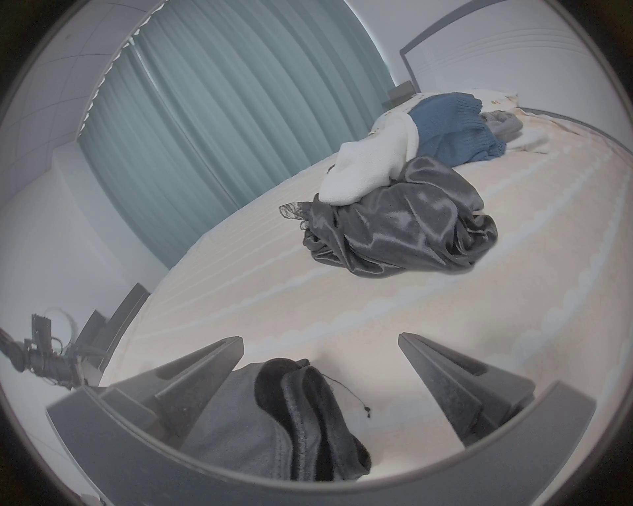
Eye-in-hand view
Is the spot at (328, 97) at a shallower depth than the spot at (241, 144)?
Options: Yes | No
Yes

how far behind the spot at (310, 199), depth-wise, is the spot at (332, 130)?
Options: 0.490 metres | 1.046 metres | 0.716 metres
0.716 metres

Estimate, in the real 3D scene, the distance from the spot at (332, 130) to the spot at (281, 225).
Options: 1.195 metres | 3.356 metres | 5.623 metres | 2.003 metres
1.195 metres

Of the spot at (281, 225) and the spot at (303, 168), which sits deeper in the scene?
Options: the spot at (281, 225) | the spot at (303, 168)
the spot at (303, 168)

